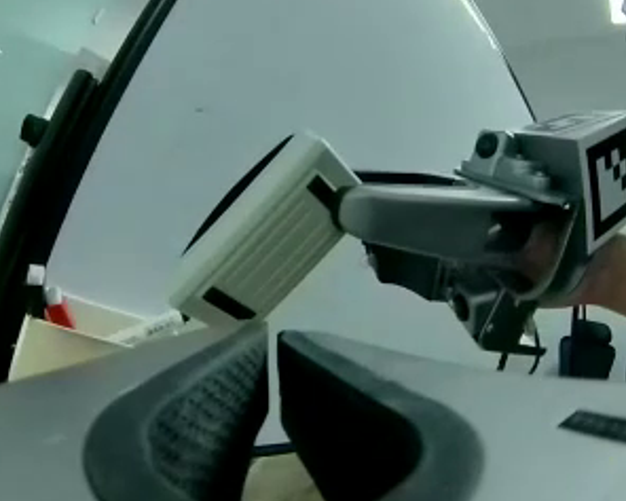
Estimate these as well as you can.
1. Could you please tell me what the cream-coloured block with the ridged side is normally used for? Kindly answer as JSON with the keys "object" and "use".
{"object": "whiteboard eraser", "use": "wiping marker ink off a whiteboard"}
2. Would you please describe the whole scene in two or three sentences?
A cream-coloured eraser with dark patches is held by a grey gripper coming in from the right, in front of a large pale surface that looks like a whiteboard. Two dark, rounded gripper fingers are in the foreground at the bottom. On the left there is a dark frame and a cream container with what look like markers, and part of a person's hand or arm shows at the right edge.
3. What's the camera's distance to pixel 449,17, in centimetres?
48.2 centimetres
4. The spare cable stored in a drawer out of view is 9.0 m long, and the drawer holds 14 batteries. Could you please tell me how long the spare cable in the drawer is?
The spare cable is 9.0 m long.
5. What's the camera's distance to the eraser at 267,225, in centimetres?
14.9 centimetres
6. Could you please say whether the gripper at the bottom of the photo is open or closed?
It is nearly closed, with only a narrow gap between the tips of its fingers.
